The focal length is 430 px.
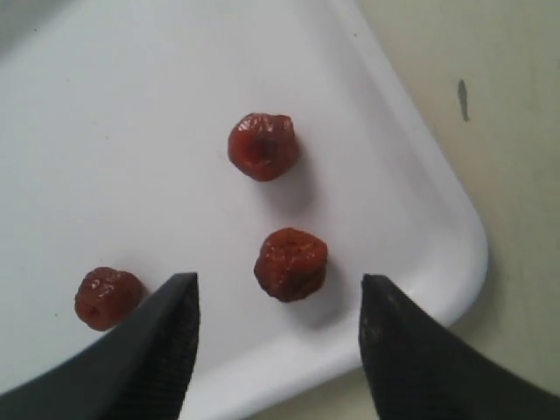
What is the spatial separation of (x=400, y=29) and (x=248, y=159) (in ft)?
0.228

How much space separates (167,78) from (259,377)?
0.124m

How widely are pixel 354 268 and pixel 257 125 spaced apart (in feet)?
0.215

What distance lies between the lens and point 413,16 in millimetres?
150

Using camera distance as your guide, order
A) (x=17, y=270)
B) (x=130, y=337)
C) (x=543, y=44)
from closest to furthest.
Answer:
(x=130, y=337), (x=543, y=44), (x=17, y=270)

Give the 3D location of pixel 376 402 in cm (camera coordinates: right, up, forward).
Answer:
(2.4, -5.1, 10.5)

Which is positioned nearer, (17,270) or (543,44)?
(543,44)

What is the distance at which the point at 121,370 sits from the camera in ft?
0.233

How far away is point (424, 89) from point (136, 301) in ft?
0.453

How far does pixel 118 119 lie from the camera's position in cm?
17.7

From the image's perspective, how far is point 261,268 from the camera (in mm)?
154

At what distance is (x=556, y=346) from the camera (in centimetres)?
15.2

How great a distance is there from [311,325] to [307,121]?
0.080m

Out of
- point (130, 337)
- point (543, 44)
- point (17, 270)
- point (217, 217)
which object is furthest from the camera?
point (17, 270)

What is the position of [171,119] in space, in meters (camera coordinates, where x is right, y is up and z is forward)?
(-0.042, 0.028, 0.171)

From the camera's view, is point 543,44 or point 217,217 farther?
point 217,217

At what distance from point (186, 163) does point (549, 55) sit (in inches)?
5.24

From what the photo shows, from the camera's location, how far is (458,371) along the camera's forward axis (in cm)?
7.3

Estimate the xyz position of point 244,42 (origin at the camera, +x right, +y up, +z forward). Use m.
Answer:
(-0.013, 0.055, 0.162)

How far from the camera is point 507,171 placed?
0.491 ft

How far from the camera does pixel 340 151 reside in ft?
0.522

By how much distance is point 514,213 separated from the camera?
151mm

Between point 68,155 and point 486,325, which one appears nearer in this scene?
point 486,325
